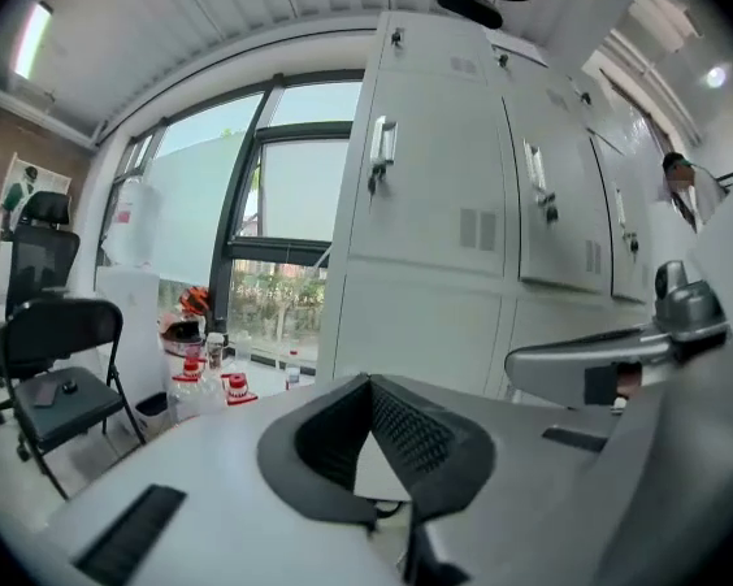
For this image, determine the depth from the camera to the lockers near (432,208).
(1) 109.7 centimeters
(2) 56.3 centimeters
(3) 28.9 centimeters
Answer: 3
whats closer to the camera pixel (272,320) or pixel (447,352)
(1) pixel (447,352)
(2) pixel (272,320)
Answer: 1
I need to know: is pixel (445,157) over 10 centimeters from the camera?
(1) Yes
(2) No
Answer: 1
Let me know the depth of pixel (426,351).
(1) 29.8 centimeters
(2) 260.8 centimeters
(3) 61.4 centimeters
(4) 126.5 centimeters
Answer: 1
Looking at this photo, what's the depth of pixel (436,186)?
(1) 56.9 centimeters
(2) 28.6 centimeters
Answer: 2
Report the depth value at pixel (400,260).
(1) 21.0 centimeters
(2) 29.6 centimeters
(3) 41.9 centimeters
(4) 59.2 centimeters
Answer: 2
